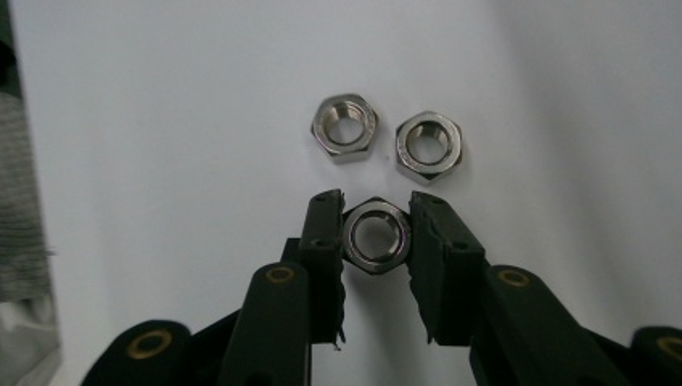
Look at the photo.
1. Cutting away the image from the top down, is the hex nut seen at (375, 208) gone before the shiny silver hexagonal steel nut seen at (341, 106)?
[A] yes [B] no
[B]
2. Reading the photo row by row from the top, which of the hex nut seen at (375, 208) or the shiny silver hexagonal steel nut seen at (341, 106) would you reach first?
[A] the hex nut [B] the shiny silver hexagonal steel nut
[B]
